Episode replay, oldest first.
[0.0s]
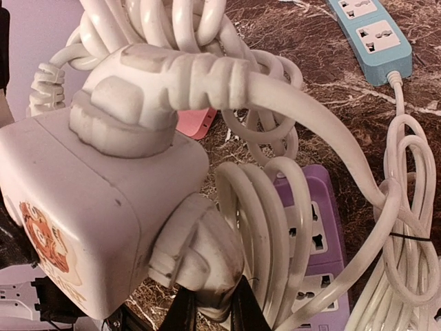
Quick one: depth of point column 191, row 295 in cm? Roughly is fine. 7 cm
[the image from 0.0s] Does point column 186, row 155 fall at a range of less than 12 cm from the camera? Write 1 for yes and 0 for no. 1
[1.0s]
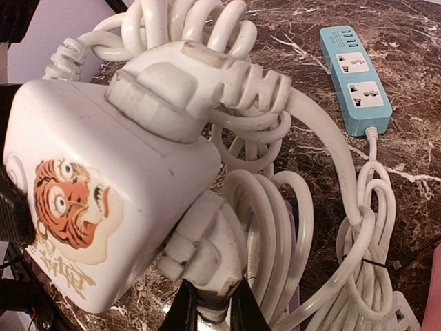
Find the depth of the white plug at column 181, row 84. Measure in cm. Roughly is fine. 6 cm
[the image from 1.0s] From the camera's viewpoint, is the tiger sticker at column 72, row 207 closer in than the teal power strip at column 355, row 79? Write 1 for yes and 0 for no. 1
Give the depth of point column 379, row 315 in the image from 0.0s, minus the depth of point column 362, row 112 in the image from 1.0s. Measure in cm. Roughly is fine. -8 cm
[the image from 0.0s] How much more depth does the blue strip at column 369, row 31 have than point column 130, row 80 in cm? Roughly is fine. 10 cm
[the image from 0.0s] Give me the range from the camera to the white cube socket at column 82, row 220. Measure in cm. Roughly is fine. 4 cm
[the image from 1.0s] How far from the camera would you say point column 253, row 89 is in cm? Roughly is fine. 6 cm
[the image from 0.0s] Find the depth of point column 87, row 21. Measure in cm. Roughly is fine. 8 cm
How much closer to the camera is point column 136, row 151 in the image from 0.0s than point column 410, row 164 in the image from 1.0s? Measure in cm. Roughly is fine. 12 cm
